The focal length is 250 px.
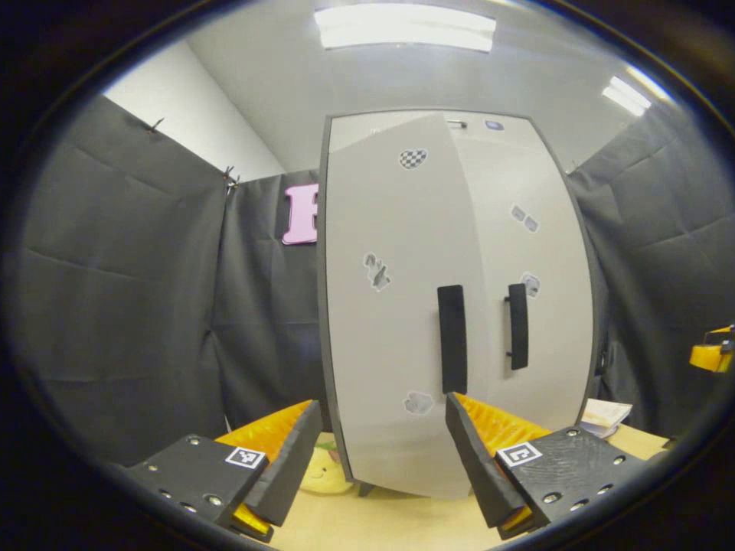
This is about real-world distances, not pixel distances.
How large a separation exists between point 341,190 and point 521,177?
398 millimetres

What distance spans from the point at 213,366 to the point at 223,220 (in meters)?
0.978

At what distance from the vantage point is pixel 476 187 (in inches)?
17.12

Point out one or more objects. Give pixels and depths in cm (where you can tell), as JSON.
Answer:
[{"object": "pale grey shoe cabinet", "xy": [421, 229], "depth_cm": 43.8}, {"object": "table", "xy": [382, 520]}, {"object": "yellow soft toy", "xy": [325, 468]}]

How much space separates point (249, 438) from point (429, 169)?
54.5 cm

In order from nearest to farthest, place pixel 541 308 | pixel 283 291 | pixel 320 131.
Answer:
1. pixel 541 308
2. pixel 283 291
3. pixel 320 131

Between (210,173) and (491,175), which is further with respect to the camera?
(210,173)

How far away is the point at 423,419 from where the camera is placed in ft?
1.233

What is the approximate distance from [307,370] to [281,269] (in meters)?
0.571

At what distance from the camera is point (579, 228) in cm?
37.7

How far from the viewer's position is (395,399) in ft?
1.290

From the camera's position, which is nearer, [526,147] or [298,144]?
[526,147]

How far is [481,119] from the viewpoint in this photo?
484mm

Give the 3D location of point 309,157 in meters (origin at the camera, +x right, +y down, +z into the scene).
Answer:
(-0.971, -2.197, 3.524)

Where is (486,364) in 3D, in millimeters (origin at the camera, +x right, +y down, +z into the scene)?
(209, 179, 371)

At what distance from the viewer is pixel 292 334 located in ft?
3.502

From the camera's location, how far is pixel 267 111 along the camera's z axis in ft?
8.172

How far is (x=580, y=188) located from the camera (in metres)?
0.896
